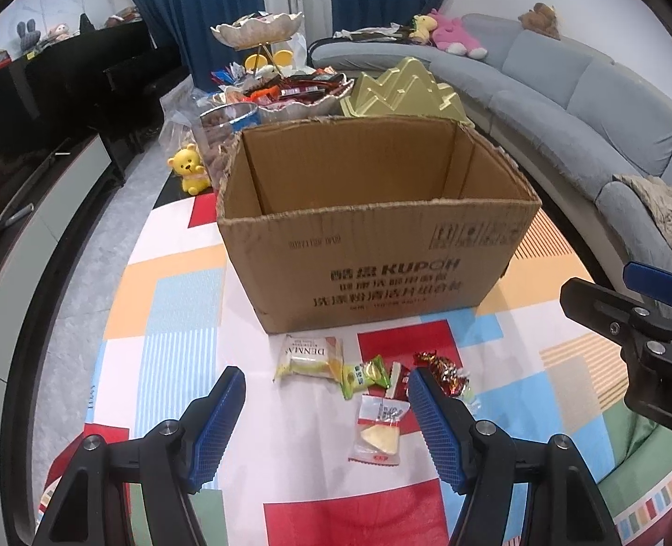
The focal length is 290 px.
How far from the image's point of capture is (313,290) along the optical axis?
0.221 metres

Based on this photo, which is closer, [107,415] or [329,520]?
[329,520]

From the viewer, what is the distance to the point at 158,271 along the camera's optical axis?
341 millimetres

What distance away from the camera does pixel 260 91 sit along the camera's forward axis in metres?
0.439

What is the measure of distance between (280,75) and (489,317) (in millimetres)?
596

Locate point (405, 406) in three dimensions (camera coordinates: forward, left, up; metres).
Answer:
(0.222, -0.060, -0.113)

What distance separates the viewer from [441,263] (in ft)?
0.697

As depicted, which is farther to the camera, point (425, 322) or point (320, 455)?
point (425, 322)

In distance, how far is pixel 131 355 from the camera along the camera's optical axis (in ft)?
0.863

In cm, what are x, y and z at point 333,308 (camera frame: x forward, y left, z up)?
(24.6, 0.2, -3.0)

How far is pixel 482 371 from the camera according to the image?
0.803 ft

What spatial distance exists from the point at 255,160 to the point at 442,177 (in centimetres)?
21.3

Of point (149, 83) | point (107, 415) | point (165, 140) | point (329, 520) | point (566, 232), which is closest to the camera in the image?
point (329, 520)

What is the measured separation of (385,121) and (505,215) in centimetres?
15.4

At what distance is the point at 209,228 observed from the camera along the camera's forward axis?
38.6 centimetres

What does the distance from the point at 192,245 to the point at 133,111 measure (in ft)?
6.070

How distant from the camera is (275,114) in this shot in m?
0.411

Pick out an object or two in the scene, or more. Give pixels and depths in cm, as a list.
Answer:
- open brown corrugated cardboard box (377,241): 18.4 cm
